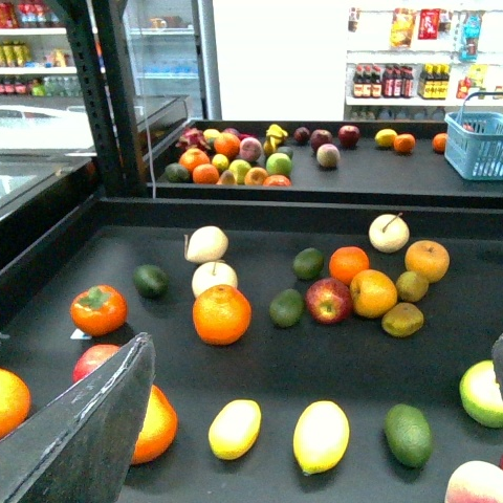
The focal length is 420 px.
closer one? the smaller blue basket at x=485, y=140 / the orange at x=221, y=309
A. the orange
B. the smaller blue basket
A
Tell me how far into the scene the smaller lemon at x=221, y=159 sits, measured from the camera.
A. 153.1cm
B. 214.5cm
A
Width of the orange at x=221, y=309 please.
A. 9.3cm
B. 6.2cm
A
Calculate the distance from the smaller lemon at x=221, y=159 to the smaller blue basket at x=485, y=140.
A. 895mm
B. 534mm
A
